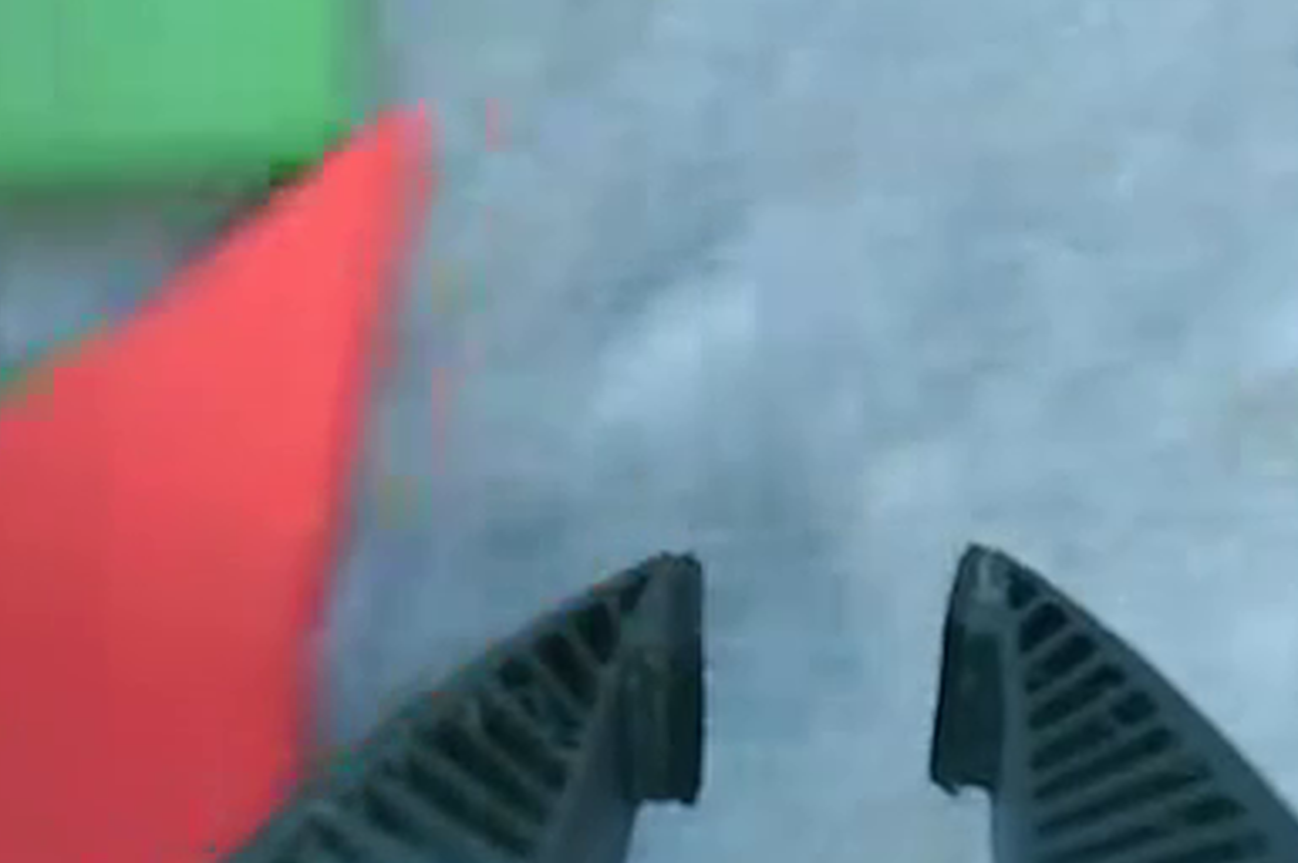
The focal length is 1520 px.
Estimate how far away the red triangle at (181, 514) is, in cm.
13.9
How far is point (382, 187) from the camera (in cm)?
13.9
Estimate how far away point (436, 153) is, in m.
0.149
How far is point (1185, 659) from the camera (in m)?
0.140
